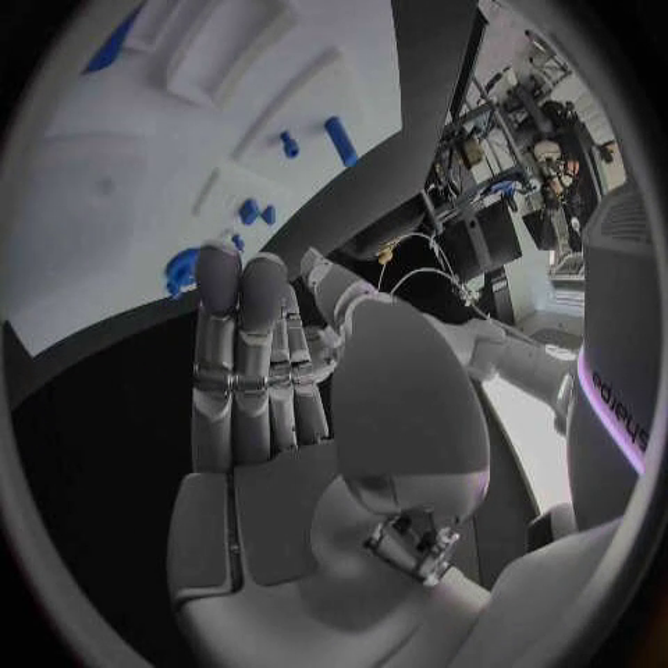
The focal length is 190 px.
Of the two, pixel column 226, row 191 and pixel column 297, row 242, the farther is pixel column 297, row 242.
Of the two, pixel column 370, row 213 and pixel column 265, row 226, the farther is pixel column 370, row 213.
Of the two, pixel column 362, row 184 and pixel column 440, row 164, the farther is pixel column 440, row 164.
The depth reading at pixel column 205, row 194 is 139 millimetres.
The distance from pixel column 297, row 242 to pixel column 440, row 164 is 1174 millimetres.
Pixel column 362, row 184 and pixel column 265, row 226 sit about 199 millimetres from each other.
